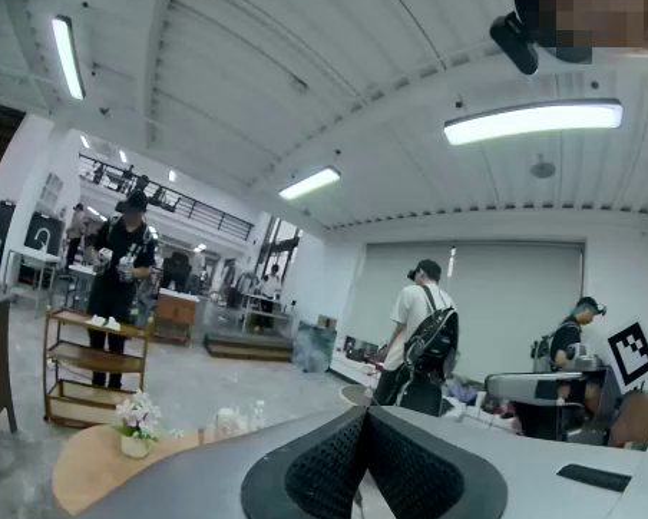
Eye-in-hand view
How far off is pixel (227,429) from whoever took this picture in m? Tell me briefly.
=> Around 0.67 m.
Is pixel (535,245) in excess of 1 m from the lens? Answer yes or no.
=> yes
Pixel (496,164) and pixel (208,383): which is further from the camera? Answer in a sentence.
=> I think pixel (208,383).
Measure pixel (535,245) to pixel (274,284), straight line. (in m) Tell me briefly.
=> Looks like 4.70 m.
What depth would a depth sensor at the camera report for pixel (503,139) in m? Tell me briefly.
=> About 1.46 m from the camera.
I'd like to know the distance between pixel (496,164) and pixel (208,383). (in m) Tell me briefly.
=> Close to 3.81 m.
Nearer to camera: pixel (344,379), or pixel (274,284)? Answer in a sentence.
=> Pretty sure it's pixel (344,379).
